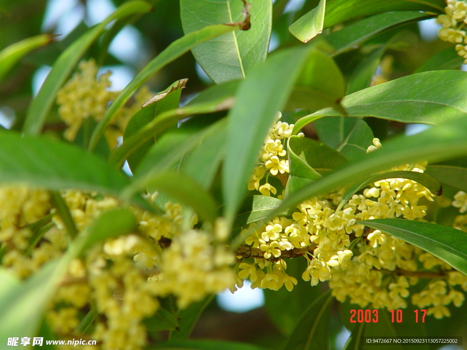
how far the broad green leaf @ x=265, y=111 from the dark green leaf @ x=155, y=67
Options: 3.4 centimeters | 15.3 centimeters | 9.3 centimeters | 5.6 centimeters
9.3 centimeters
